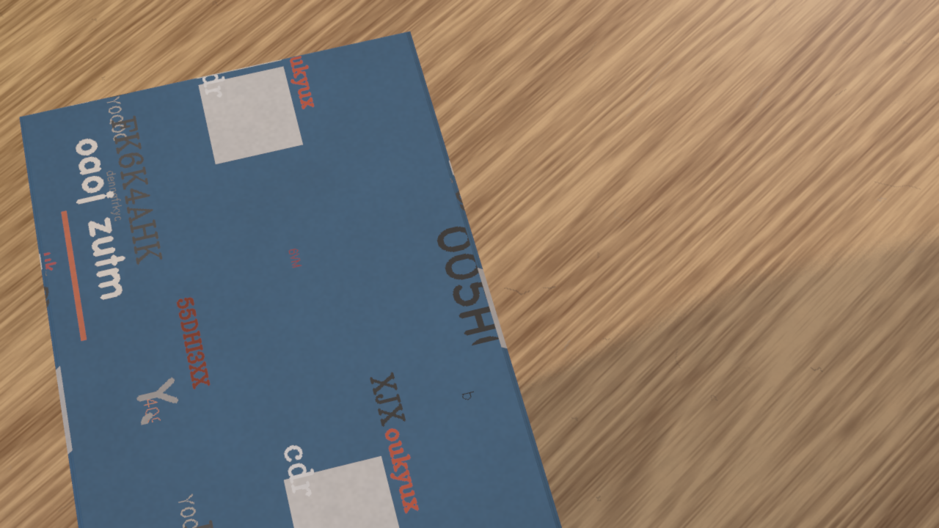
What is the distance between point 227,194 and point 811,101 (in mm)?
249

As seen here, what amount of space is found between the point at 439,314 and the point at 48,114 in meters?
0.068

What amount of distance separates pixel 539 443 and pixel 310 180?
174 mm

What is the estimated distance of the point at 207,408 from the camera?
0.225 metres

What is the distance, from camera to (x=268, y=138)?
24.8 centimetres

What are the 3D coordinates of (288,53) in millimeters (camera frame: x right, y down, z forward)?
(-50, -59, 468)

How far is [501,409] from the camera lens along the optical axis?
0.223m

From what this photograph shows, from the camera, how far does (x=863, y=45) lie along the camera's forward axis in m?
0.463

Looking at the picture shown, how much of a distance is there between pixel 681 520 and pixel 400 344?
0.181 meters

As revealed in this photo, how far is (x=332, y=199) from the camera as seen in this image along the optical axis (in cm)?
24.2

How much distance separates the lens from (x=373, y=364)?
0.228 meters

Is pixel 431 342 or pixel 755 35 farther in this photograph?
pixel 755 35

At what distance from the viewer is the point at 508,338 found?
1.375 ft

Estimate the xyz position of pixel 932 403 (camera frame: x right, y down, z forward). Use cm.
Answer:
(11.2, 3.4, 40.6)

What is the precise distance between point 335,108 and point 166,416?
5.4 centimetres

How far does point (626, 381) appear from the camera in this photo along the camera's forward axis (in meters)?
0.412

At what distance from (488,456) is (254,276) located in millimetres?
43

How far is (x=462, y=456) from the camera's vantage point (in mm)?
220

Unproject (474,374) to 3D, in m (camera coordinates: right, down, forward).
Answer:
(0.001, 0.015, 0.226)

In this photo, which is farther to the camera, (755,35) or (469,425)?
(755,35)
